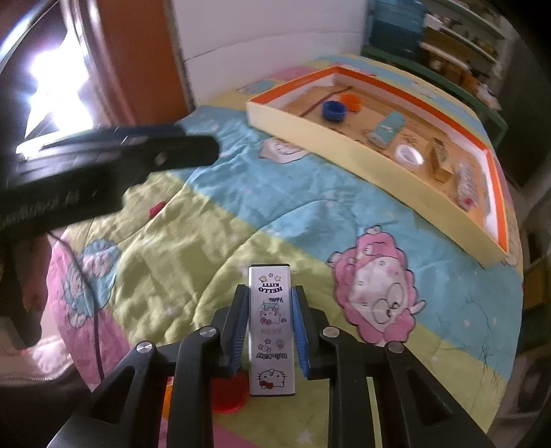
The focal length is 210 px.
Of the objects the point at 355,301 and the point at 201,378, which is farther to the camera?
the point at 355,301

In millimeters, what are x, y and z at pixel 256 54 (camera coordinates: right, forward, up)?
(-28, 277, 322)

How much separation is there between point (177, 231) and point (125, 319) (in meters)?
0.081

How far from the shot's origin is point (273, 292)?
0.117 metres

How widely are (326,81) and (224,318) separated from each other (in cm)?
36.6

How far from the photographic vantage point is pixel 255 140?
0.203 meters

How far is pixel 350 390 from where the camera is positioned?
48 mm

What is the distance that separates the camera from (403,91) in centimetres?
23.4

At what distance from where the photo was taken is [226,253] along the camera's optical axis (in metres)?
0.145

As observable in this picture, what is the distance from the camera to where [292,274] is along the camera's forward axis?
0.135m

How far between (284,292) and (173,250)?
8.9 cm

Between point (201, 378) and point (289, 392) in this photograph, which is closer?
point (201, 378)

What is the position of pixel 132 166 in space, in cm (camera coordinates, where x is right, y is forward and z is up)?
(-5.2, 6.4, 2.5)

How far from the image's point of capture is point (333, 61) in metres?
0.398

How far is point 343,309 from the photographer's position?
4.83 inches

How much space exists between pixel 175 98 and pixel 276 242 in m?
0.248
